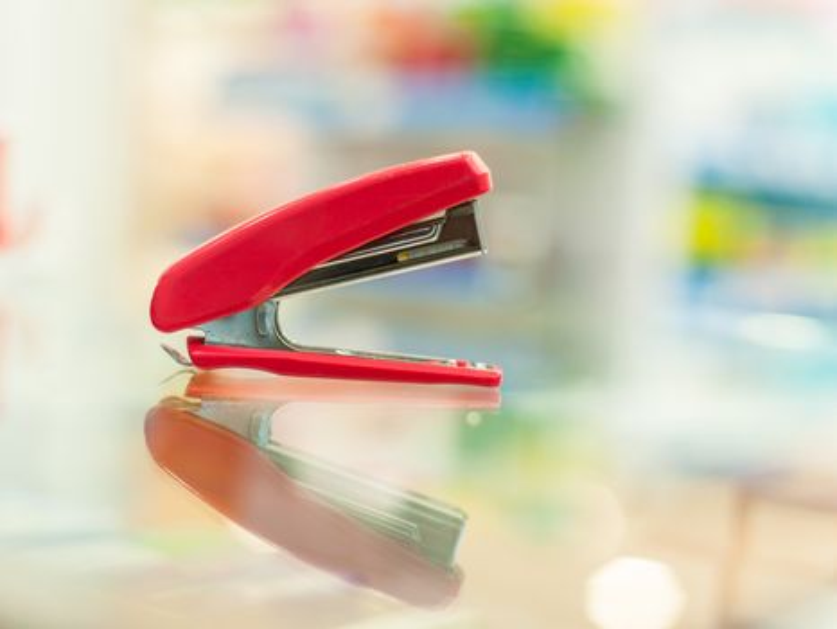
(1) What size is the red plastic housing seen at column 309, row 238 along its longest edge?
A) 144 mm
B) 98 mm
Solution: B
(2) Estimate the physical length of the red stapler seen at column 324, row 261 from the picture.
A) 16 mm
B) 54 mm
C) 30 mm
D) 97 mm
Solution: D
